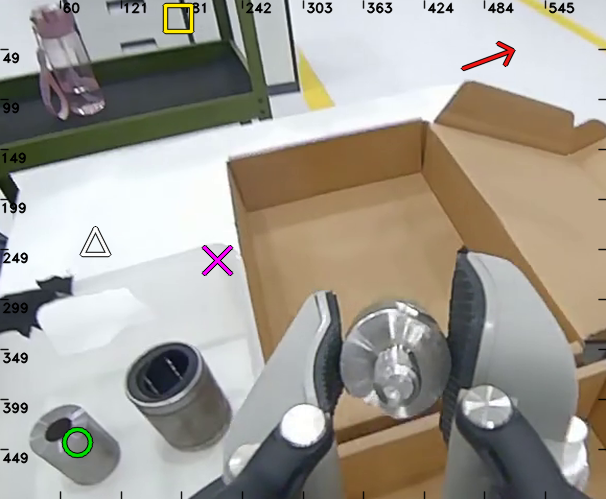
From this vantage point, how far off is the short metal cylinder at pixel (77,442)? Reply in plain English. In this image, the depth of the short metal cylinder at pixel (77,442) is roughly 351 millimeters.
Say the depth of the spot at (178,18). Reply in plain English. As far as I can tell, the spot at (178,18) is 1921 millimeters from the camera.
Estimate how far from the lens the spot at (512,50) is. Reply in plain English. The spot at (512,50) is at a depth of 2224 millimeters.
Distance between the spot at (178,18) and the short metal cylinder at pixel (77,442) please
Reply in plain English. The spot at (178,18) and the short metal cylinder at pixel (77,442) are 1846 millimeters apart.
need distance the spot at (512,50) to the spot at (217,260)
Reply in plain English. The spot at (217,260) lies at a distance from the spot at (512,50) of about 2283 millimeters.
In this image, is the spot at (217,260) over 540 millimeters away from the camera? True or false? false
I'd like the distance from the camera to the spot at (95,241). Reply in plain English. As far as I can tell, the spot at (95,241) is 585 millimeters from the camera.
